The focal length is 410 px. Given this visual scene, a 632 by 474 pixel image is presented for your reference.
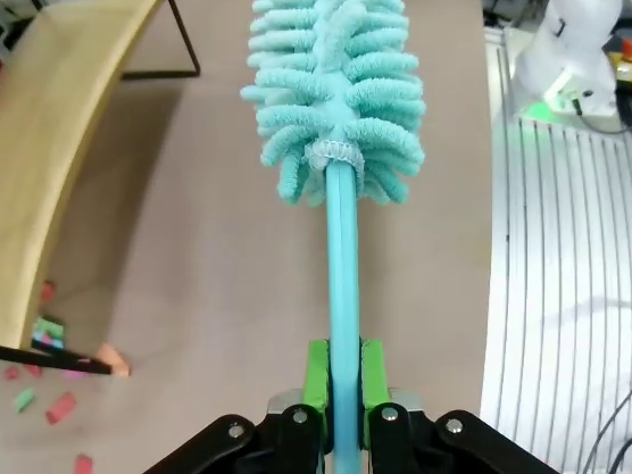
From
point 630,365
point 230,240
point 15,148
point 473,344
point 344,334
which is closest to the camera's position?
point 344,334

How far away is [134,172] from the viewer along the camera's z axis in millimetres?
488

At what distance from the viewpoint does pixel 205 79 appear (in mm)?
533

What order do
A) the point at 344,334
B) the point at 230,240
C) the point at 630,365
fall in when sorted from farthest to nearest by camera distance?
the point at 630,365 → the point at 230,240 → the point at 344,334

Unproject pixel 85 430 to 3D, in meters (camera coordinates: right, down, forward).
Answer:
(-0.264, 0.216, 0.382)

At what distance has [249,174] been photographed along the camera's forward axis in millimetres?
476

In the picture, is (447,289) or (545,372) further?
(545,372)

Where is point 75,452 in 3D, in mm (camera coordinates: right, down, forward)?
(-281, 245, 372)

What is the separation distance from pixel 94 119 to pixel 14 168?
9.4 centimetres

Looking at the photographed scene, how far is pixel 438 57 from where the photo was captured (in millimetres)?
528

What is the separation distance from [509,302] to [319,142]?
52.2cm

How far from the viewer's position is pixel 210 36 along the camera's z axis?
56.2 cm

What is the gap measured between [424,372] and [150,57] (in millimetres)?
574

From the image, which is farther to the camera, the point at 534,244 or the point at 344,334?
the point at 534,244

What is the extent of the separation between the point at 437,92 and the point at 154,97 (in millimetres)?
387

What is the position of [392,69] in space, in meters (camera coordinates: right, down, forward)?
(0.026, -0.059, 0.135)

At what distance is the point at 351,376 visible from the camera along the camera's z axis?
0.12m

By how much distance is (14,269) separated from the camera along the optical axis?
27.7cm

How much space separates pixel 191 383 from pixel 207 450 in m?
0.34

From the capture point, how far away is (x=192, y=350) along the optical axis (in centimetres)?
41.0

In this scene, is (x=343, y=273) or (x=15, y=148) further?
(x=15, y=148)

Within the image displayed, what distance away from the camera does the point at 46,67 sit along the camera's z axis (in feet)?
1.16

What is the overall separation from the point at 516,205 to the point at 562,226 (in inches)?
3.42
